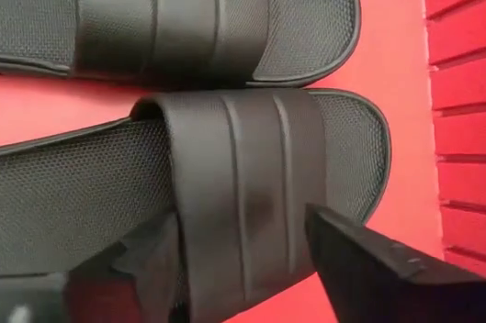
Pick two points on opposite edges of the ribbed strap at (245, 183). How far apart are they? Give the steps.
Actual size: about 8.7 cm
Endpoints: (219, 92), (277, 292)
Size in the image = sqrt((277 - 219)^2 + (292 - 92)^2) = 208 px
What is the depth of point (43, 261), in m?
0.116
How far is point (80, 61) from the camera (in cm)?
10.6
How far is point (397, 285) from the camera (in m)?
0.060
